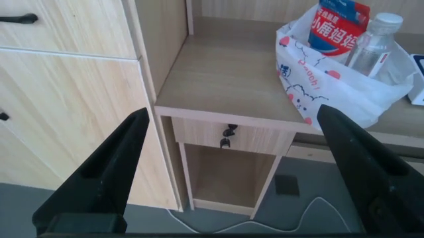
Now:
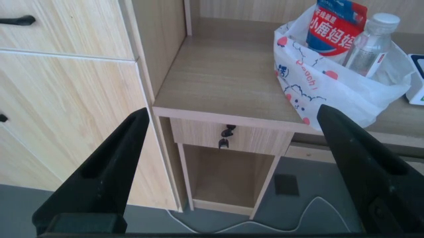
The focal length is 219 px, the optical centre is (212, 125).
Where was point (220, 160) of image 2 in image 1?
[221, 160]
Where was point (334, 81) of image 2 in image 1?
[337, 81]
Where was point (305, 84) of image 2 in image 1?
[307, 84]
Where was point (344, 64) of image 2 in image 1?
[346, 64]
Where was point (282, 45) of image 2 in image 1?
[284, 45]
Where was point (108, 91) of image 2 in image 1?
[110, 90]
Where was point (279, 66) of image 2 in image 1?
[281, 66]
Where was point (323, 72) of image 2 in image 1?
[325, 72]
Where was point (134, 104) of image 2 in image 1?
[136, 103]
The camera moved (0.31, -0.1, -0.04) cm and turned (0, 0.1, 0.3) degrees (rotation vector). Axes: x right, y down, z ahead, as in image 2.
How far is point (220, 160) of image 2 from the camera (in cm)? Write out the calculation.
Same point in image 1: (221, 160)
Lens distortion: small
With the camera's turn undone = (221, 160) rotated by (0, -0.1, -0.3) degrees = (221, 160)
Shift in x = 221 − 220 = 1 px, too small to triangulate
Depth ≈ 98.2 cm
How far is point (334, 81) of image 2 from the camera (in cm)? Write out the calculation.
Same point in image 1: (337, 81)
Lens distortion: small
With the camera's turn undone = (337, 81) rotated by (0, -0.1, -0.3) degrees = (336, 80)
Shift in x = 336 − 334 = 2 px, too small to triangulate
Depth ≈ 38.8 cm
